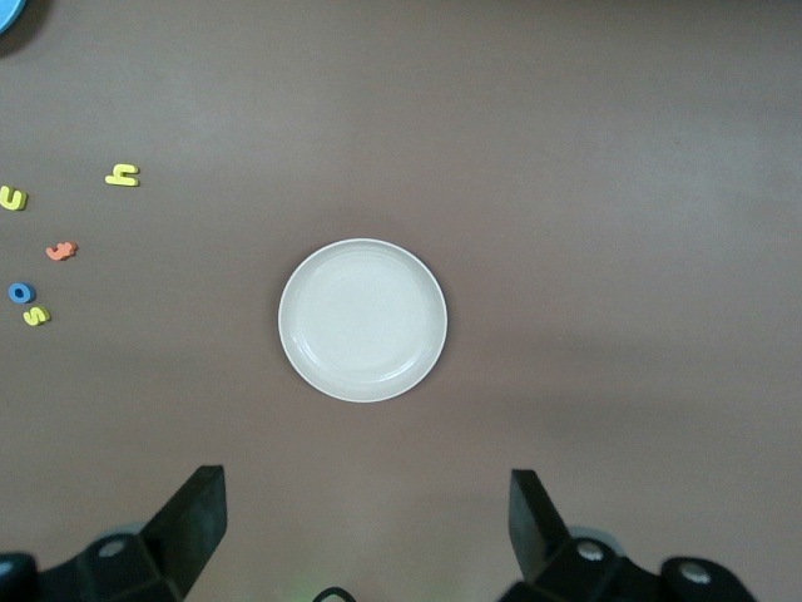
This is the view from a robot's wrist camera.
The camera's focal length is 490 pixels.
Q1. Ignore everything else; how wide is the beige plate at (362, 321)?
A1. 201mm.

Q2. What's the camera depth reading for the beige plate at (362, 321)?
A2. 592mm.

